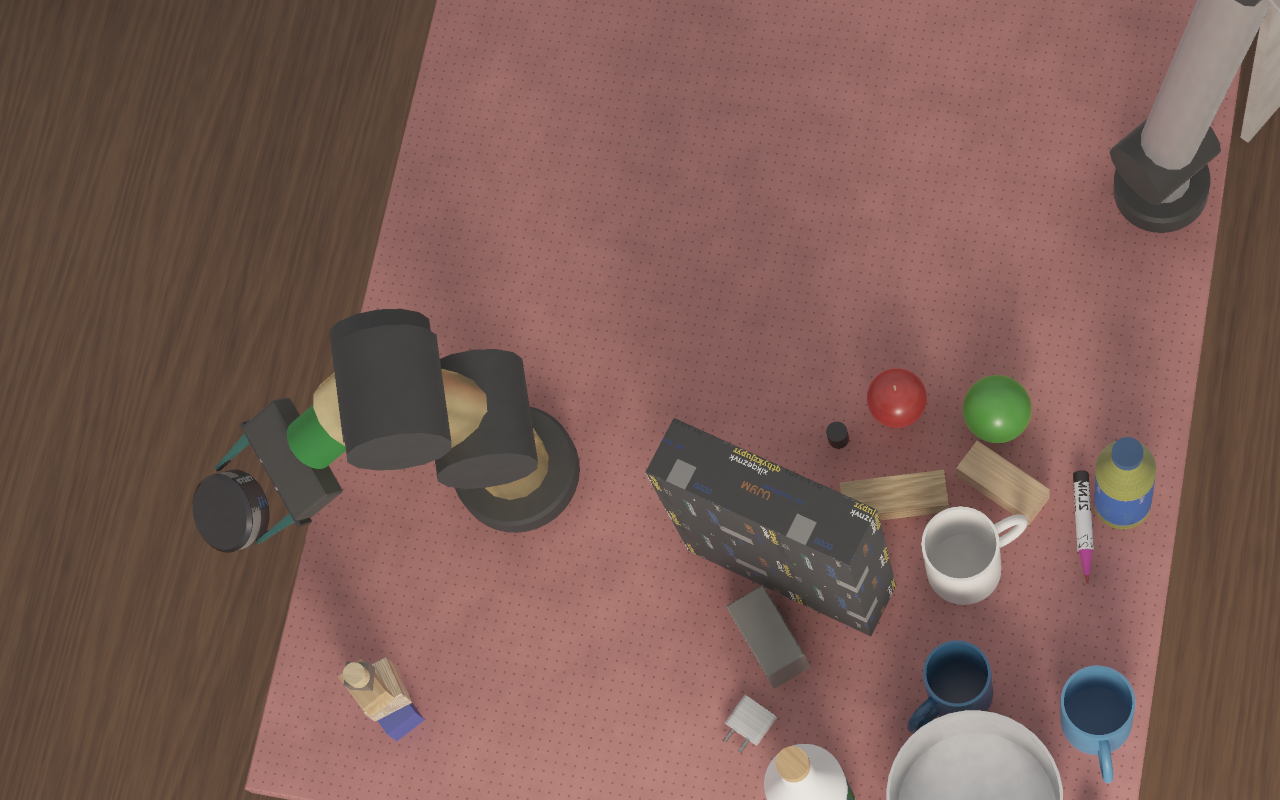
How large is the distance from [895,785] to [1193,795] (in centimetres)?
105.5

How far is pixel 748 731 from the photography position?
2503 millimetres

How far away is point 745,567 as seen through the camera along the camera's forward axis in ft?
8.24

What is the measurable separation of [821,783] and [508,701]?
1.423 feet

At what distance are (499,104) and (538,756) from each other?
0.75m

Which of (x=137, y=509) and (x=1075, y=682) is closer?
(x=1075, y=682)

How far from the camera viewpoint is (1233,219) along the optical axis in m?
3.59

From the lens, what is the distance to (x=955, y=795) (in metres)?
2.46

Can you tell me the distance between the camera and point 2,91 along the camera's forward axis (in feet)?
13.08

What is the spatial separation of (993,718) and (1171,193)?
1.893ft

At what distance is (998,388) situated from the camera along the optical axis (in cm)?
251.6

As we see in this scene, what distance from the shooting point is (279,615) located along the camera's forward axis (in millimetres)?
3630

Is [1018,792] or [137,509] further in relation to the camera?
[137,509]

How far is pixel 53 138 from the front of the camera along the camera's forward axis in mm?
3945

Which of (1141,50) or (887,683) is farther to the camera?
(1141,50)

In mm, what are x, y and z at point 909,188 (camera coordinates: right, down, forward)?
(295, -231, 2675)

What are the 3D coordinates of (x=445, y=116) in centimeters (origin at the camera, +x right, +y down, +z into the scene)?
(-22.2, -32.4, 279.3)

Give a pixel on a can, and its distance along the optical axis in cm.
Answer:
[230,510], 257.8 cm

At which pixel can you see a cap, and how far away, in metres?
(837, 435), 2.573 metres
